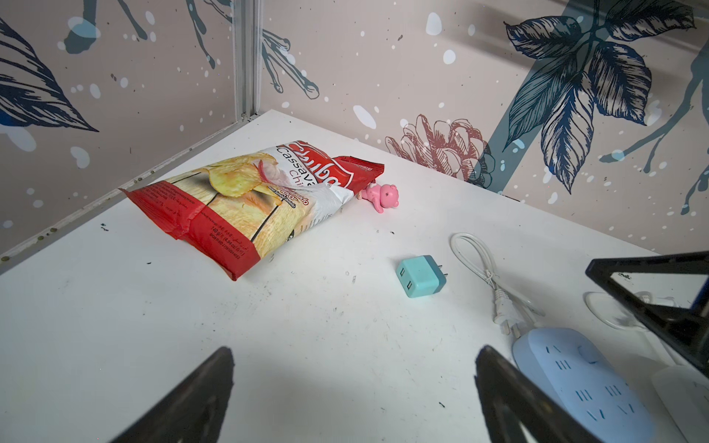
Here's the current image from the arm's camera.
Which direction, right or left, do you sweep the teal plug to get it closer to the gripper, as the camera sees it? Left.
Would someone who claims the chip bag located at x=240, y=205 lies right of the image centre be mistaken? Yes.
